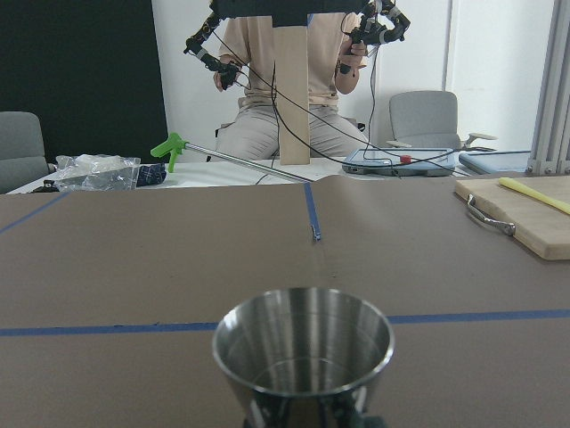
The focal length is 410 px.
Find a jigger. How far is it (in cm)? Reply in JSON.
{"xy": [301, 354], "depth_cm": 13.6}
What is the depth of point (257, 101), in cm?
169.1
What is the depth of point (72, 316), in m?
0.337
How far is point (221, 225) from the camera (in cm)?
52.1
